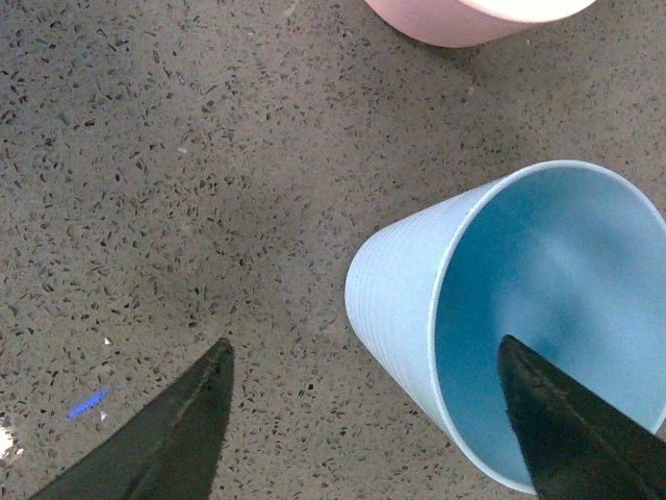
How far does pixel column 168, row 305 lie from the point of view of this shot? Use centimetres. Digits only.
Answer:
14.0
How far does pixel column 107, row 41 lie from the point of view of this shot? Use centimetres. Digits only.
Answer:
13.4
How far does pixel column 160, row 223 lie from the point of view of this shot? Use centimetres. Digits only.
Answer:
13.9
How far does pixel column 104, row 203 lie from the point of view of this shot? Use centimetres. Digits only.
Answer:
13.4
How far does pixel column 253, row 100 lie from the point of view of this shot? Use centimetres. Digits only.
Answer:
14.9
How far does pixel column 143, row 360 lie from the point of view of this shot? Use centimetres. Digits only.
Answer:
13.8
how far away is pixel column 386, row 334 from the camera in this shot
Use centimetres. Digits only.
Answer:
10.8
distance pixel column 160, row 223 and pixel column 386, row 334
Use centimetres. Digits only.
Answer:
8.5
